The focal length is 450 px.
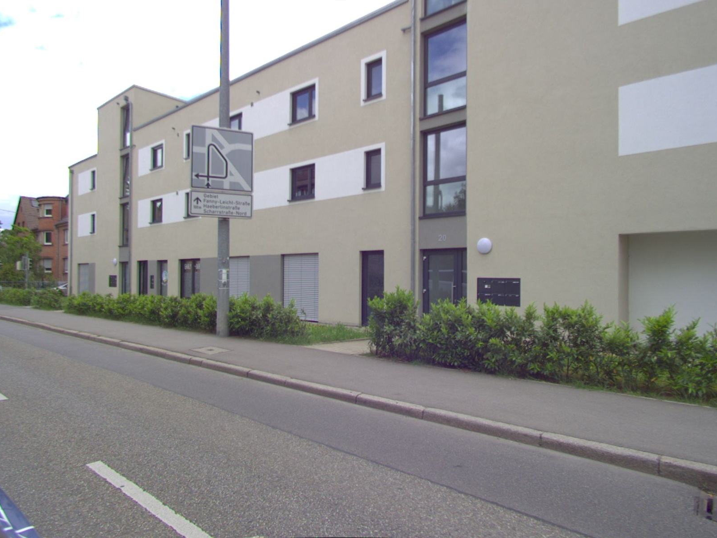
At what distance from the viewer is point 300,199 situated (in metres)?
16.7

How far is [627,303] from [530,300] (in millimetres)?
2060

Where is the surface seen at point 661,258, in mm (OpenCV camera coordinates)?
(7006, -231, 10605)

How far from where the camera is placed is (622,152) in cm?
1001

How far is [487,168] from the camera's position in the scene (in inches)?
469

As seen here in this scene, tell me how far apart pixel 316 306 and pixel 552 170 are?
8802mm

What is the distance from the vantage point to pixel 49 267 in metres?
45.8

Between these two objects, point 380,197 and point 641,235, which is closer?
point 641,235

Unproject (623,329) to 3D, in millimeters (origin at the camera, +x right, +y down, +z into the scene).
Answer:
(3579, 799, 6179)

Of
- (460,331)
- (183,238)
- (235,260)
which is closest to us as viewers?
(460,331)

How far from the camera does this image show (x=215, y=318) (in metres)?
11.4

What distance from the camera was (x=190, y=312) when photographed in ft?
40.2

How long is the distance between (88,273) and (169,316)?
21.1 meters

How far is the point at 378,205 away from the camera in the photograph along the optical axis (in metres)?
14.2

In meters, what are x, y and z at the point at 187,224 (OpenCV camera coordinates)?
(-8.38, -2.11, 21.58)

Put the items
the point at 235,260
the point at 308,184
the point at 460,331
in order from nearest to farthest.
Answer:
the point at 460,331, the point at 308,184, the point at 235,260

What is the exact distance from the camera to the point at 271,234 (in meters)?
17.5

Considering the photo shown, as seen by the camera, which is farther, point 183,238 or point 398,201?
point 183,238

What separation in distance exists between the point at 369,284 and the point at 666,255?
8.02 m

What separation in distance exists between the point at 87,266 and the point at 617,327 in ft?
106

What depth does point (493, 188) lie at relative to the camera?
1182cm

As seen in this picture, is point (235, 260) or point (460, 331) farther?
point (235, 260)

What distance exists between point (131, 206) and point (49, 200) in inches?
1095
